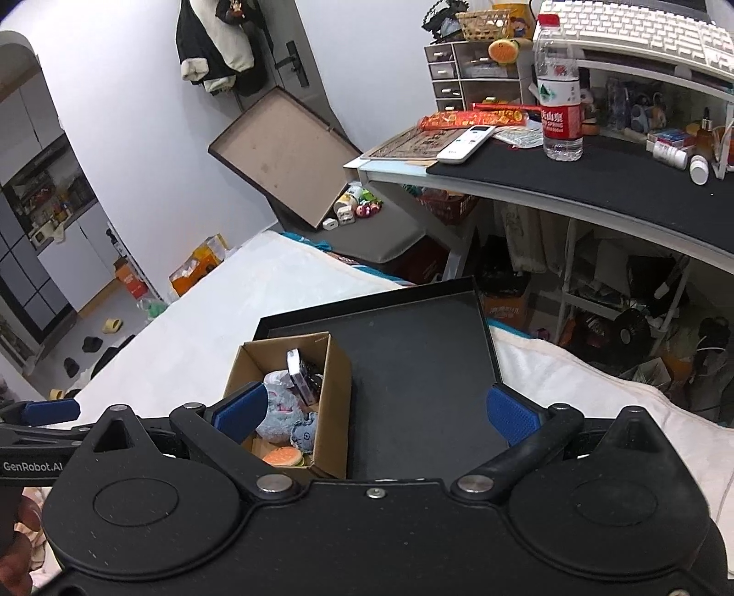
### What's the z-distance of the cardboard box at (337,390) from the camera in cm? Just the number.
44.7

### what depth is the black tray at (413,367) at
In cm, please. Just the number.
52.0

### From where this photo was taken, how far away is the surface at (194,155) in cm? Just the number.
152.4

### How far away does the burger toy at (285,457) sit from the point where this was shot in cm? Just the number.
40.5

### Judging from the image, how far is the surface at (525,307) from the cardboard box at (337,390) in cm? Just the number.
69.7

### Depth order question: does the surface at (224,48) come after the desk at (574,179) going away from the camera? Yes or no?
yes

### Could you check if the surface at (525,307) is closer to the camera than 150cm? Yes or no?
yes

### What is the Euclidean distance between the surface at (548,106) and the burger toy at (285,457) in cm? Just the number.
59.9

